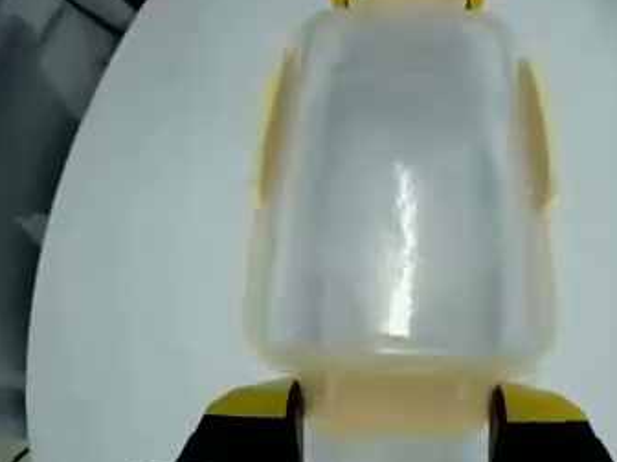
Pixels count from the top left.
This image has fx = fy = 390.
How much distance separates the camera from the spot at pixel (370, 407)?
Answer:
about 11.3 centimetres
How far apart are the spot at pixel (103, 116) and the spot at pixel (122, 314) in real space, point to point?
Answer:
about 17.8 centimetres
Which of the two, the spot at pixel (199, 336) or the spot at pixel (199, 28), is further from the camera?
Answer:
the spot at pixel (199, 28)
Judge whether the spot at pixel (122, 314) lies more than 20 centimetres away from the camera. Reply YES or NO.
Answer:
YES
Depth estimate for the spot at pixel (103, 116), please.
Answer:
about 30.8 centimetres
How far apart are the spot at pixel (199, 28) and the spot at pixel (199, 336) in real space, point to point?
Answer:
about 26.9 centimetres
